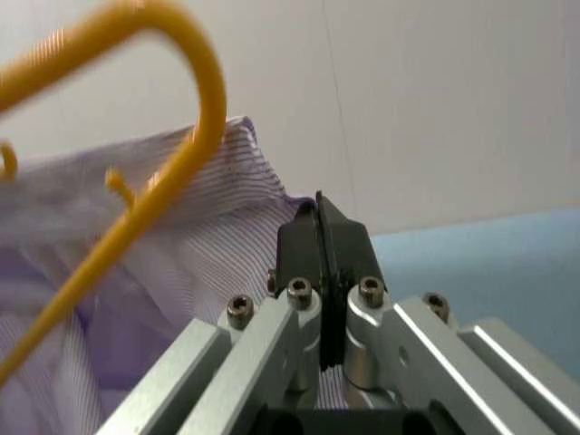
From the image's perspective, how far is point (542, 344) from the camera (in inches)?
18.02

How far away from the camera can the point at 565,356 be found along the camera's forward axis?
445 mm

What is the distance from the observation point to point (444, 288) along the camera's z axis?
0.525m

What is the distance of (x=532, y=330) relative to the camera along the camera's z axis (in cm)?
46.2
